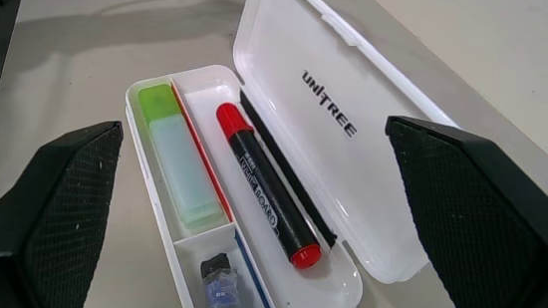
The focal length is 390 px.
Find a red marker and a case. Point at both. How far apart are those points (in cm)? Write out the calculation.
Red marker: at (296, 238), depth ≈ 21.2 cm
Case: at (323, 90), depth ≈ 23.1 cm
Offset across the image ≈ 8.4 cm
Depth offset = 23.1 - 21.2 = 1.9 cm
Distance = √(offset across the image² + depth offset²) = √(8.4² + 1.9²) = 8.6 cm
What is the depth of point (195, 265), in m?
0.214
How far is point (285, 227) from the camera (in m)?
0.218
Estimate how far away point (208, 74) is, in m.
0.320
